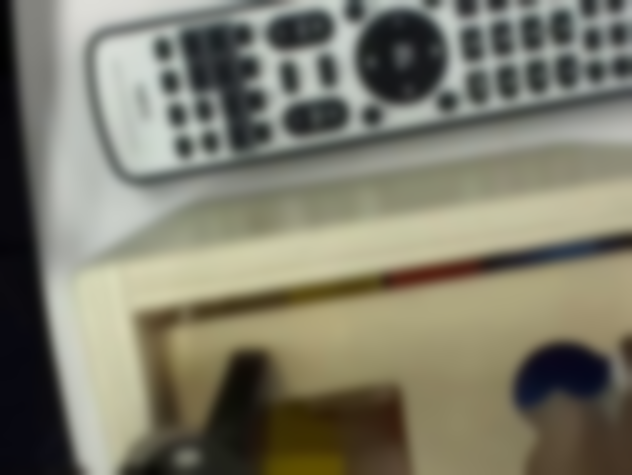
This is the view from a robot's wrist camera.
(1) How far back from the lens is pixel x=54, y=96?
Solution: 0.264 meters
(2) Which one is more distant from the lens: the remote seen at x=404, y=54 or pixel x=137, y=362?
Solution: the remote seen at x=404, y=54
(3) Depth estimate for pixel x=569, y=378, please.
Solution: 0.169 meters
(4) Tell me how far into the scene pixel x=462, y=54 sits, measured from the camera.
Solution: 0.249 meters
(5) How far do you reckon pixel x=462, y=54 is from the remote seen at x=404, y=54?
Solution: 0.019 meters
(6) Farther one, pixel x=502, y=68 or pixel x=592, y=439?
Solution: pixel x=502, y=68
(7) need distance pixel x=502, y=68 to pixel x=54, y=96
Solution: 0.147 meters
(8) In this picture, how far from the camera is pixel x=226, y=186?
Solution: 0.270 meters
